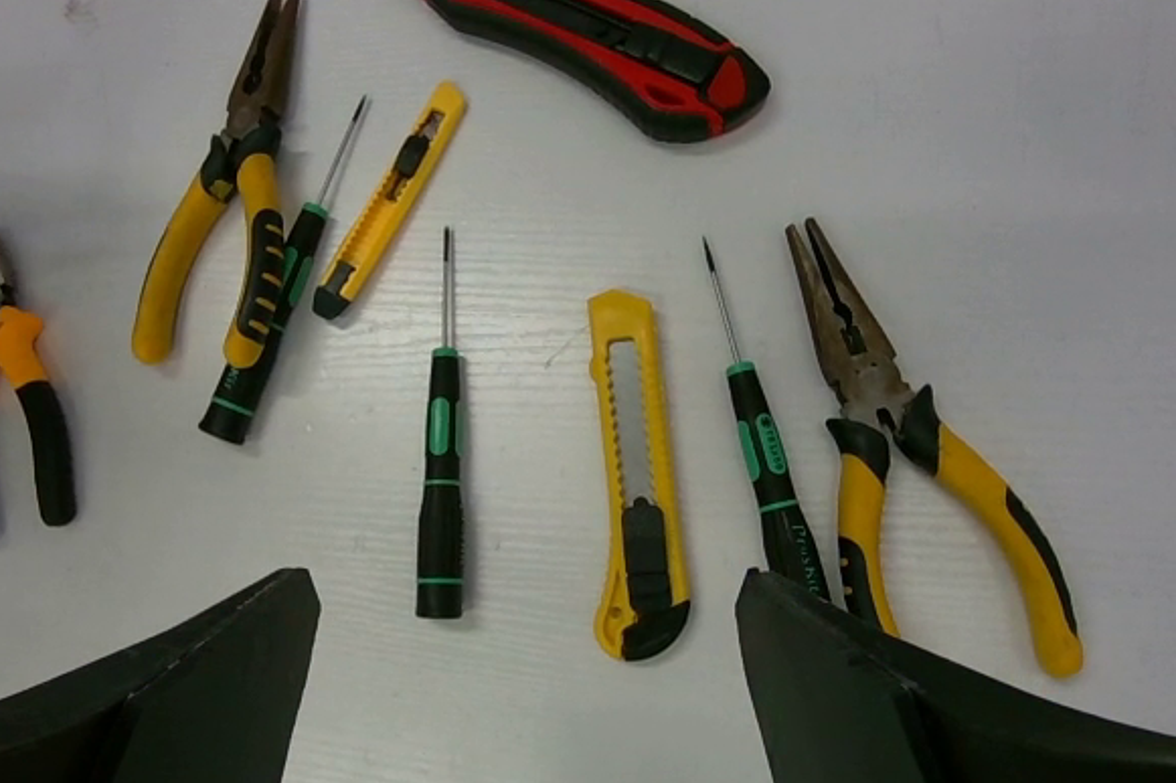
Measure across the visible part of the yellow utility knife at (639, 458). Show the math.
True span: about 12.3 cm
Edge pixels: (636, 295), (643, 658)
Apparent span = sqrt((643 - 636)^2 + (658 - 295)^2) = 363 px
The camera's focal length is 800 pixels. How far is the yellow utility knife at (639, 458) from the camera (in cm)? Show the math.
Distance = focal length * true span / apparent span = 800 * 12.3 / 363 = 27.1 cm
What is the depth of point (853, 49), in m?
0.27
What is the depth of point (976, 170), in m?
0.26
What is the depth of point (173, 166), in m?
0.33
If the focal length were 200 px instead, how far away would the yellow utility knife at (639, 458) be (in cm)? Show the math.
Distance = focal length * true span / apparent span = 200 * 12.3 / 363 = 6.8 cm
